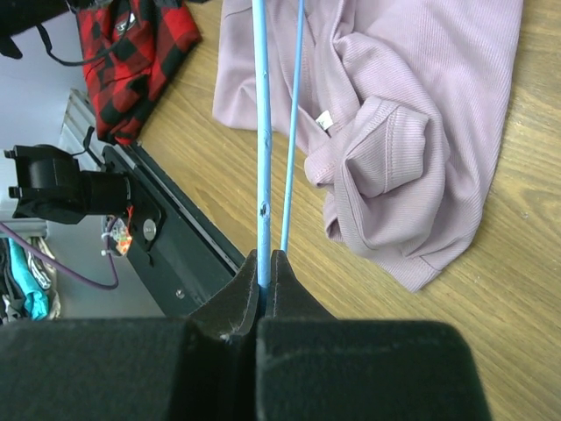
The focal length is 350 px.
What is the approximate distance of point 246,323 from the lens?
7.4 cm

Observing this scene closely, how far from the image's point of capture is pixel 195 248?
1.372ft

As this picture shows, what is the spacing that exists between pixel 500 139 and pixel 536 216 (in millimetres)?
53

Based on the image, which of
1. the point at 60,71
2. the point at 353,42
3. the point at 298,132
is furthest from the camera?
the point at 60,71

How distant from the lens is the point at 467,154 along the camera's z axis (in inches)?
8.84

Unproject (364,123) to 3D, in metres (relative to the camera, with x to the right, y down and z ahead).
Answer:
(0.053, -0.058, 0.224)

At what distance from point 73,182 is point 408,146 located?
394 mm

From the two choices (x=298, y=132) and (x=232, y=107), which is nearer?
(x=298, y=132)

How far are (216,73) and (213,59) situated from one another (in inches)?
0.73

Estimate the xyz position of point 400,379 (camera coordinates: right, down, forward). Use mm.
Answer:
(10, 15, 30)

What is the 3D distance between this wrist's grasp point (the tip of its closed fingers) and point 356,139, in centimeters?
10.7

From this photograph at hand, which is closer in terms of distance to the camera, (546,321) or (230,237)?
(546,321)

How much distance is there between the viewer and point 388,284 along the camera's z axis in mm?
268

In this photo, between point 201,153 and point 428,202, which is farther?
point 201,153

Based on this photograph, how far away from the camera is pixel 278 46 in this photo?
29.2cm

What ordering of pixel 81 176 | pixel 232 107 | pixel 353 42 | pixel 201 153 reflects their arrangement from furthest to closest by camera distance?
pixel 81 176 > pixel 201 153 > pixel 232 107 > pixel 353 42

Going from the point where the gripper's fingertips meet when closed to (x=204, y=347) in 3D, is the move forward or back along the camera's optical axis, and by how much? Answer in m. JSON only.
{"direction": "back", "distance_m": 0.107}

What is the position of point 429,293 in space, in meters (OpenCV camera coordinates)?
(0.107, 0.059, 0.249)

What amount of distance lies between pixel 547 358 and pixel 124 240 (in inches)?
20.14

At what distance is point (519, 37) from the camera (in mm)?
215

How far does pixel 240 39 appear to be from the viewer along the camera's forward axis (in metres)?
0.339

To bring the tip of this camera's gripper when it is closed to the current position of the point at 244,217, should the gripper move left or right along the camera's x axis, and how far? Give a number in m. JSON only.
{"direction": "left", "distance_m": 0.034}

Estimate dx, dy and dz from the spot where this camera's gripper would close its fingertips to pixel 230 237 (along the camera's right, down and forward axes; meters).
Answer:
(-0.052, 0.008, 0.231)

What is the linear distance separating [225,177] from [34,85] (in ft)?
1.578

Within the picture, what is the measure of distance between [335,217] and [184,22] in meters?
0.310

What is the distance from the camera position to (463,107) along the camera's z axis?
0.227 m

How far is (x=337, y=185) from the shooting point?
0.227m
